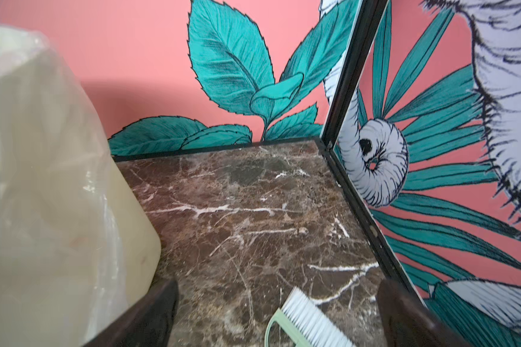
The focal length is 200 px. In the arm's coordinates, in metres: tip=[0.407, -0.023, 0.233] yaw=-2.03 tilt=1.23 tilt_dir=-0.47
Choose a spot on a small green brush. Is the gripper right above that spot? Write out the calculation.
Small green brush: pixel (299, 317)
Where the gripper would land: (265, 345)
Gap right in the picture: about 0.046 m
Gap up in the picture: about 0.027 m
Picture right, in the arm's axes = (cos(yaw), sin(yaw)) = (cos(-2.03), sin(-2.03)) = (-0.443, -0.896)
Picture up, in the arm's axes = (-sin(yaw), cos(yaw)) = (0.896, -0.443)
Move = gap right * picture right + gap up * picture up = 0.046 * (-0.443, -0.896) + 0.027 * (0.896, -0.443) = (0.004, -0.053) m
New position = tip + move = (0.407, -0.023) + (0.004, -0.053) = (0.411, -0.076) m
Length of the move = sqrt(0.004^2 + (-0.053)^2) = 0.053 m
Lined up (within 0.02 m)? 0.053 >= 0.02, so no
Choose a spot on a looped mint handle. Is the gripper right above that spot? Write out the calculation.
Looped mint handle: pixel (279, 317)
Where the gripper would land: (265, 345)
Gap right in the picture: about 0.018 m
Gap up in the picture: about 0.027 m
Picture right, in the arm's axes = (cos(yaw), sin(yaw)) = (cos(-2.03), sin(-2.03)) = (-0.443, -0.896)
Picture up, in the arm's axes = (-sin(yaw), cos(yaw)) = (0.896, -0.443)
Move = gap right * picture right + gap up * picture up = 0.018 * (-0.443, -0.896) + 0.027 * (0.896, -0.443) = (0.016, -0.028) m
New position = tip + move = (0.407, -0.023) + (0.016, -0.028) = (0.423, -0.051) m
Length of the move = sqrt(0.016^2 + (-0.028)^2) = 0.032 m
Lined up (within 0.02 m)? 0.032 >= 0.02, so no
